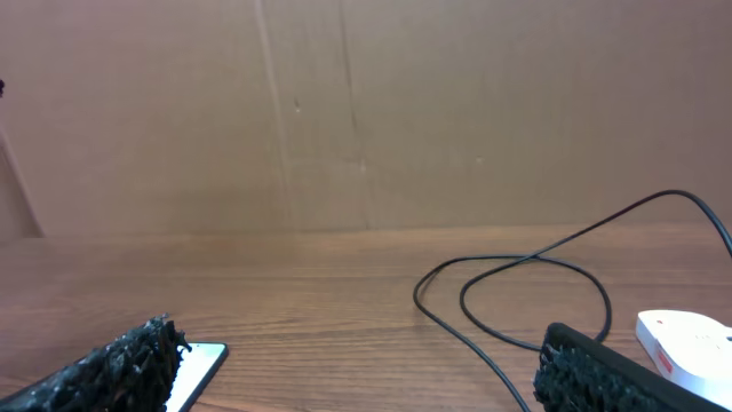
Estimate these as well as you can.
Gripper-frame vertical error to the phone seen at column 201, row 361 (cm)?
24cm down
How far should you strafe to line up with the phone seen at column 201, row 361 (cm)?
17cm left
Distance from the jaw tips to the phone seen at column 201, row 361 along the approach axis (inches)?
8in
